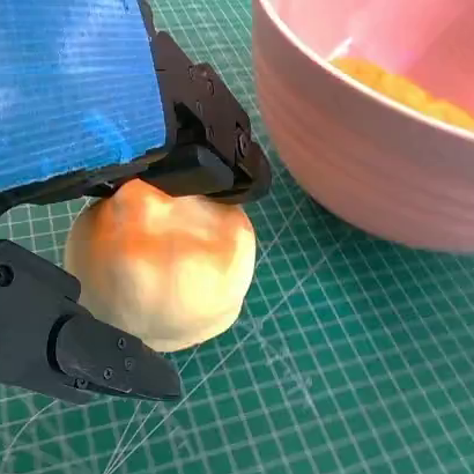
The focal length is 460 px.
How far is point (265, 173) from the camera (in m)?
0.14
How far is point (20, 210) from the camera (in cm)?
22.0
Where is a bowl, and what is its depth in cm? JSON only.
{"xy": [417, 176], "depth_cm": 15.0}
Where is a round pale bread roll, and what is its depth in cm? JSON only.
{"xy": [163, 265], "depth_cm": 12.8}
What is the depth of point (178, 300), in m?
0.13
